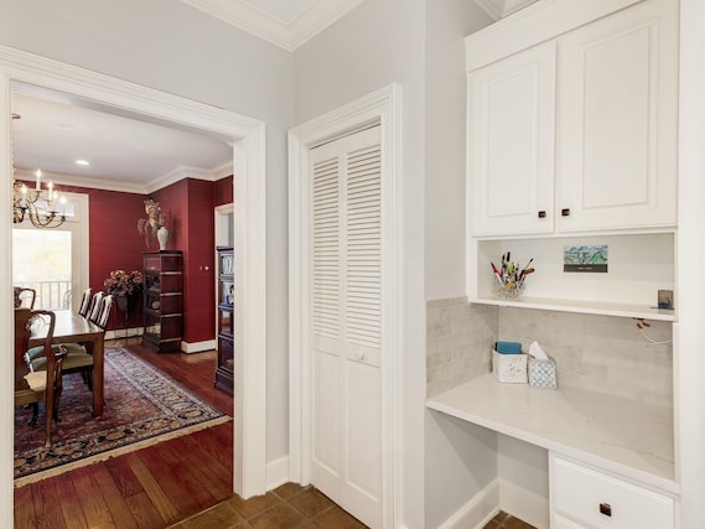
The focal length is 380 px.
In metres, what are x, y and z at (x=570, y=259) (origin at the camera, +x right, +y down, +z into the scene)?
(1.06, -0.02, 1.80)

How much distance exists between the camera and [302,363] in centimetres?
229

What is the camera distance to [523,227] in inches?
64.8

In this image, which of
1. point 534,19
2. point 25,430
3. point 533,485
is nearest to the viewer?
point 534,19

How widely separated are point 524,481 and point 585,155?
1.66 m

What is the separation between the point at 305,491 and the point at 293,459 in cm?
19

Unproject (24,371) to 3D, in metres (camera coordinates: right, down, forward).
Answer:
(-2.31, 0.75, 2.69)

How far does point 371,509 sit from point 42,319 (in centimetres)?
396

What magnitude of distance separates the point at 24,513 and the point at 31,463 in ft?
2.09

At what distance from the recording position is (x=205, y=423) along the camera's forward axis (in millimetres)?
3218

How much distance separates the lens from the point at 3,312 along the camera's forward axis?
1481mm

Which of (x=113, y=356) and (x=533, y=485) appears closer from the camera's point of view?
(x=533, y=485)

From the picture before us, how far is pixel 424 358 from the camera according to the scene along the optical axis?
1.65m

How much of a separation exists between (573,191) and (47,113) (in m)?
4.31

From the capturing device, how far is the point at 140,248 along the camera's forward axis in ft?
22.2

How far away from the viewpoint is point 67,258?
6.10 m

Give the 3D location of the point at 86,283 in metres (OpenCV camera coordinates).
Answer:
(-4.33, 0.30, 6.19)

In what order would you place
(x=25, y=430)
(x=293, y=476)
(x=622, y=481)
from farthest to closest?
1. (x=25, y=430)
2. (x=293, y=476)
3. (x=622, y=481)

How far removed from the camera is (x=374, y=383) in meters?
1.90

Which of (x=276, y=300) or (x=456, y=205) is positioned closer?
(x=456, y=205)

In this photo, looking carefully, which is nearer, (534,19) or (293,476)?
(534,19)

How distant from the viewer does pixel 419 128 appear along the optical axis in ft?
5.42

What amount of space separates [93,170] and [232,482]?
5.18 metres
